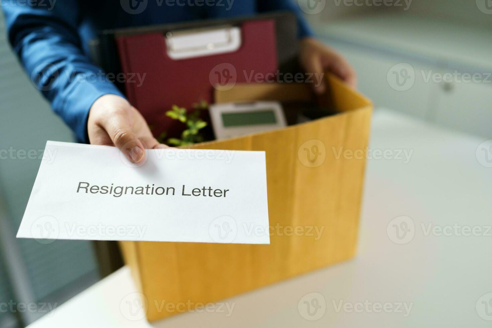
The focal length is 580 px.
How long do you think the metal clipboard clip is?
[A] 2.0 inches
[B] 4.1 inches
[B] 4.1 inches
How far does the brown cardboard box @ column 285, row 206 extend at its longest?
[A] 29.8 inches
[B] 57.8 inches
[C] 15.4 inches
[C] 15.4 inches
How much distance separates the camera from the brown cardboard box @ column 285, row 206?
[A] 15.8 inches
[B] 29.2 inches
[B] 29.2 inches
Check the length of the white envelope.
[A] 2.4 inches
[B] 4.8 inches
[C] 9.5 inches
[D] 18.8 inches
[C] 9.5 inches
